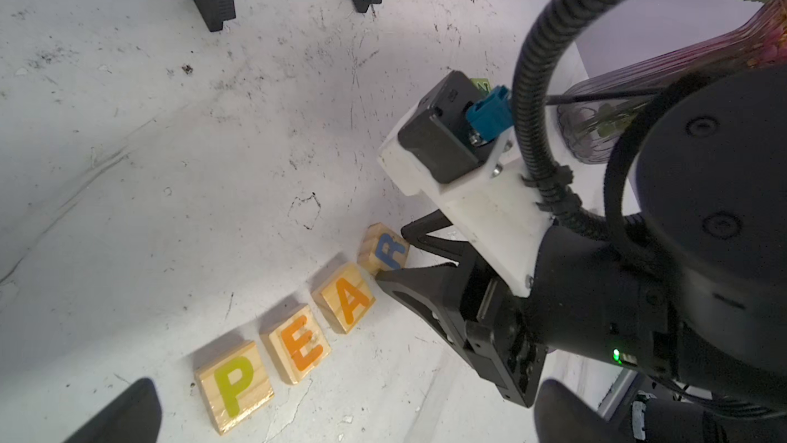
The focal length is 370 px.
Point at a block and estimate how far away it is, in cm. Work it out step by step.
Location: (233, 379)
Edge pixels: (220, 358), (251, 413)
Apparent span = √((251 - 220)² + (413 - 358)²) = 63 px
Actual span ≈ 3.0 cm
Depth = focal length · actual span / apparent span = 370 · 3.0 / 63 = 17.6 cm
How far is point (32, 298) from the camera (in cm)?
16.3
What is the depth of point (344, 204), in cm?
26.7
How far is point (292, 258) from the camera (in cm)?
23.5
